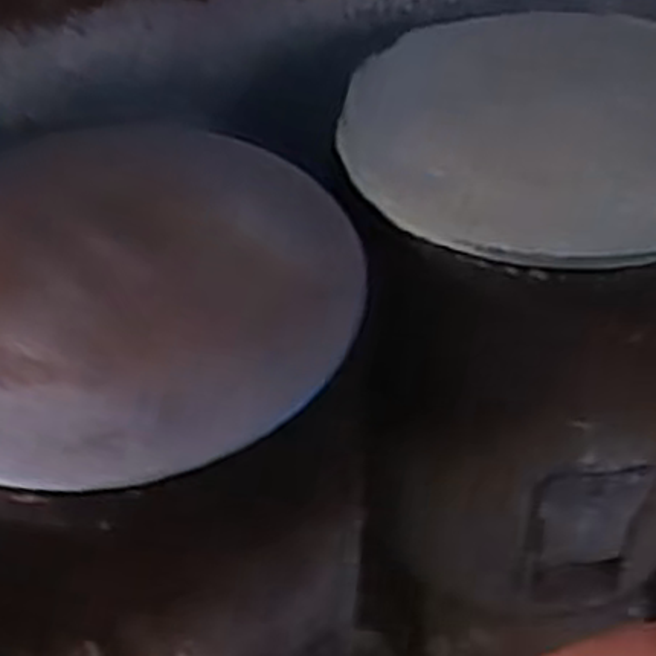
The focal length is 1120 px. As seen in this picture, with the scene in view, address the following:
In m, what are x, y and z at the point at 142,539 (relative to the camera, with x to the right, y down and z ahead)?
(-0.127, 0.144, 0.758)

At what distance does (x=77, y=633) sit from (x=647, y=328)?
0.521 m

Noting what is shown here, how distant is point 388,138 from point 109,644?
1.581ft

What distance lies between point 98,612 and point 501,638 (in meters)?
0.547

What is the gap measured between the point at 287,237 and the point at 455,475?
291 mm

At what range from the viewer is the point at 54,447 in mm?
728

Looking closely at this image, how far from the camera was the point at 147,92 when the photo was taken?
3.667 feet

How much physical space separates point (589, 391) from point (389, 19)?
18.62 inches

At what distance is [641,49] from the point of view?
3.537ft

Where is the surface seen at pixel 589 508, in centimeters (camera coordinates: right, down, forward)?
(25.2, 17.4, 107.5)

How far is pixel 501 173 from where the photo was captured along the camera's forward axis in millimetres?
933

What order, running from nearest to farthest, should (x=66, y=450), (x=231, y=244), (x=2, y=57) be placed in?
(x=66, y=450) < (x=231, y=244) < (x=2, y=57)

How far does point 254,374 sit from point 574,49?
49.9 cm

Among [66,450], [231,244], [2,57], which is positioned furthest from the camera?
[2,57]

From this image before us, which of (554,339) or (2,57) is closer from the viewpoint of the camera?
(554,339)

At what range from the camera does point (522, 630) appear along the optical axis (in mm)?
1233

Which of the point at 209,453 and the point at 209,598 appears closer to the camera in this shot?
the point at 209,453

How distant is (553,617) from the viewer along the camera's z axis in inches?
48.54

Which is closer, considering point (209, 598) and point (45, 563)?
point (45, 563)

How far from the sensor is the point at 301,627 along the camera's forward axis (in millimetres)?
981

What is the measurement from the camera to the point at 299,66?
1.186 metres

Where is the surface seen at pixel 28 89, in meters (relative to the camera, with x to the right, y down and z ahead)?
(-0.283, -0.225, 1.065)

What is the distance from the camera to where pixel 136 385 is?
0.771 meters
